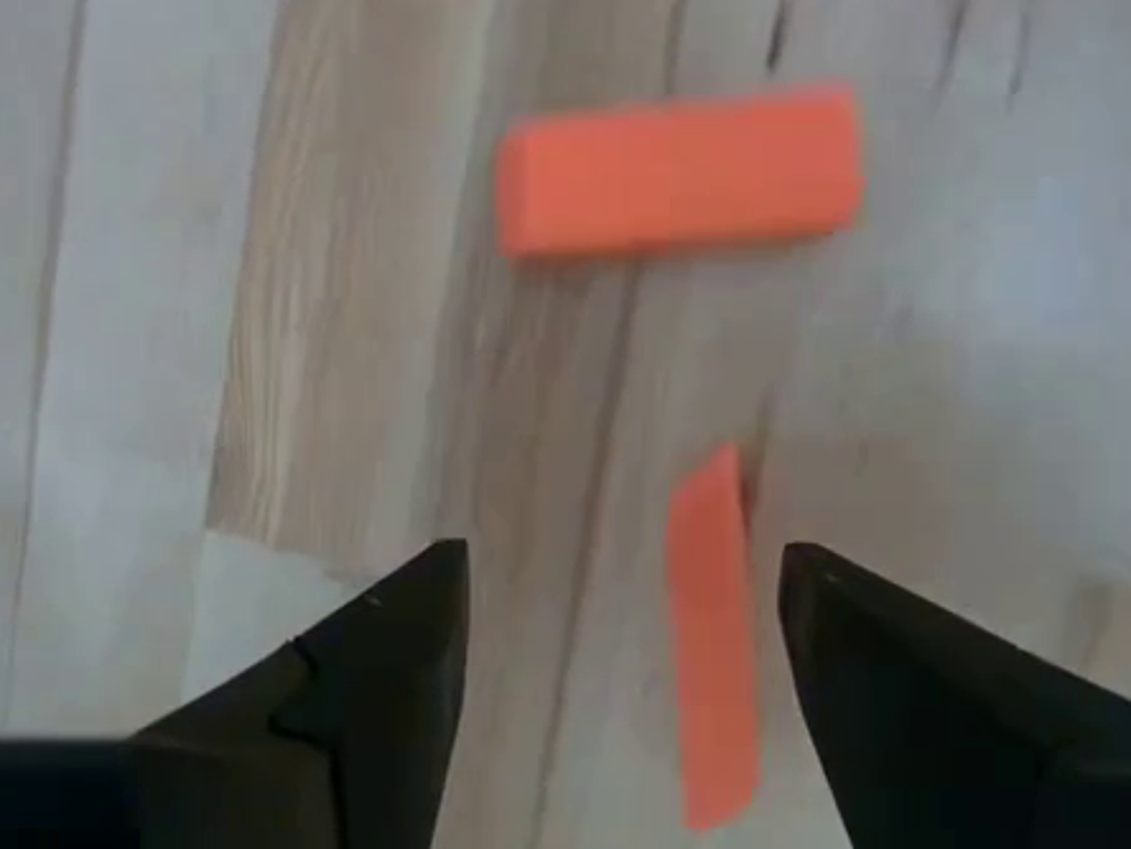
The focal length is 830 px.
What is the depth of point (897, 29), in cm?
13.0
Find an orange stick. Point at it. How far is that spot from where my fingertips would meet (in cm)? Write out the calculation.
Where the fingertips would meet: pixel (628, 574), depth ≈ 10.9 cm
Orange stick: pixel (714, 646), depth ≈ 14.2 cm
Ahead = object depth - fingertip depth = 14.2 - 10.9 = 3.3 cm
Right of the fingertips ≈ 1.8 cm
Down from the fingertips ≈ 1.8 cm
Total distance = sqrt(ahead^2 + right^2 + down^2) = sqrt(3.3^2 + 1.8^2 + 1.8^2) = 4.2 cm
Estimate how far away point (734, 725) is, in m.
0.142
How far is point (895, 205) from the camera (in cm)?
13.2
